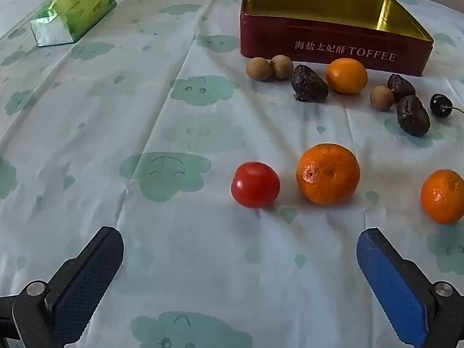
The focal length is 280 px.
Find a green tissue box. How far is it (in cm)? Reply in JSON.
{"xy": [69, 15], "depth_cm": 31.6}
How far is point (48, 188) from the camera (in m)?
0.189
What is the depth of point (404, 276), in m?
0.070
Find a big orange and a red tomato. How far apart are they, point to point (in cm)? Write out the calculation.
Big orange: pixel (326, 171), depth ≈ 16.6 cm
Red tomato: pixel (256, 183), depth ≈ 16.8 cm
Gap in the image plane ≈ 4.4 cm
Depth gap = 16.8 - 16.6 = 0.2 cm
Straight-line distance = sqrt(gap in the image plane^2 + depth gap^2) = sqrt(4.4^2 + 0.2^2) = 4.4 cm
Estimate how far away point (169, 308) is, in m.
0.139
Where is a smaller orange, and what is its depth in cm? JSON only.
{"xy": [444, 192], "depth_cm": 15.6}
